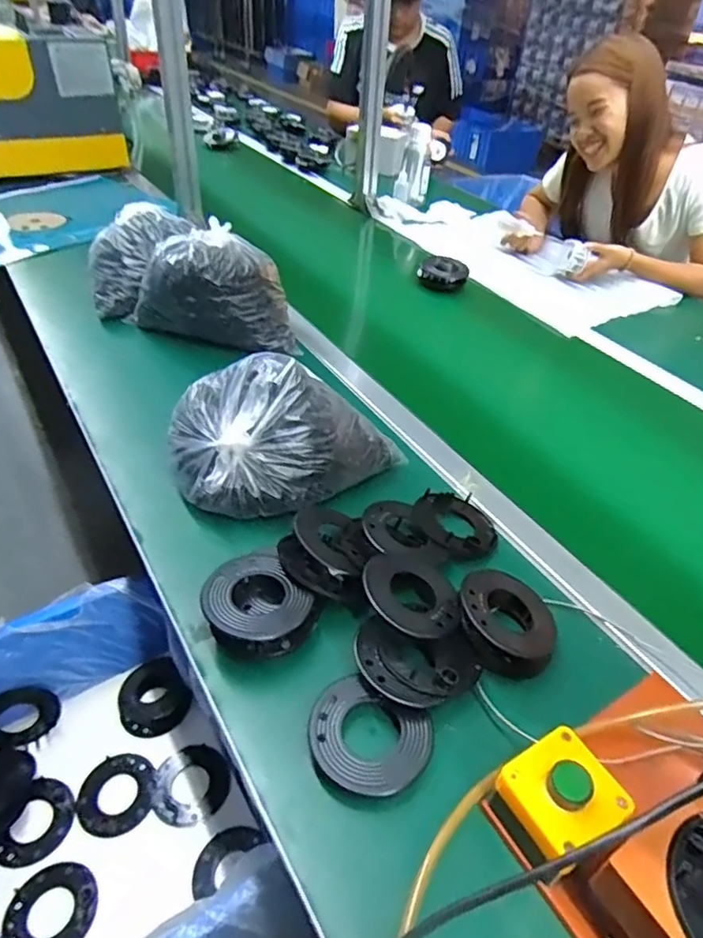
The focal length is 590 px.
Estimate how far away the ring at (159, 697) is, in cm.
83.2
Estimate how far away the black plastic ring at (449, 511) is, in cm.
64.7
